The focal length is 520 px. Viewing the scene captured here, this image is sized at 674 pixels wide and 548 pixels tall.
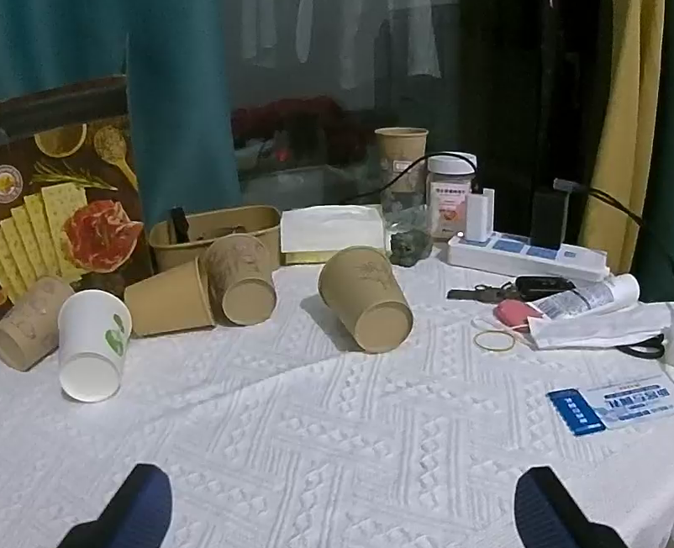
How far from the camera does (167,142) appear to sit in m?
0.608

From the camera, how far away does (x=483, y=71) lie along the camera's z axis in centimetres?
117.4

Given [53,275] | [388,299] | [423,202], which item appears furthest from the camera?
[423,202]

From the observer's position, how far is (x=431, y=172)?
0.664 metres

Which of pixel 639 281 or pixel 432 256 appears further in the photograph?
pixel 639 281

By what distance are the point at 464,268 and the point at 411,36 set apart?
992mm

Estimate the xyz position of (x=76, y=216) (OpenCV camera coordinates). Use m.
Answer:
(-0.277, -0.067, 0.500)

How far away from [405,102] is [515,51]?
0.392 metres

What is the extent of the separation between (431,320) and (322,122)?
832 mm

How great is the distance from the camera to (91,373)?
38.2cm

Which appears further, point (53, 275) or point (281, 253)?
point (281, 253)

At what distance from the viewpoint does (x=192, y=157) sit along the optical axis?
62.7 centimetres

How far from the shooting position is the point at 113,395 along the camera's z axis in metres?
0.401

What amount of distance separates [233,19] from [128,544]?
120.8 cm

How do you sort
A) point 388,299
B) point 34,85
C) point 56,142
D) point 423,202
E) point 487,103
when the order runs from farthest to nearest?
point 487,103 → point 423,202 → point 34,85 → point 56,142 → point 388,299

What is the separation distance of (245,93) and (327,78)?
0.775ft

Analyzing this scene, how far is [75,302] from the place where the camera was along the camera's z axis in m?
0.419

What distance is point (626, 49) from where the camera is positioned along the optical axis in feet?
2.578

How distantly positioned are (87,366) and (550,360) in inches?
15.38

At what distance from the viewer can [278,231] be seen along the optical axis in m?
0.611

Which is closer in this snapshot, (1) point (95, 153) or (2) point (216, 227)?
(1) point (95, 153)

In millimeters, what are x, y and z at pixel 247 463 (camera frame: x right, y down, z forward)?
(-61, 127, 327)

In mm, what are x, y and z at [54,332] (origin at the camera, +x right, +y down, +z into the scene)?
(-279, 51, 453)
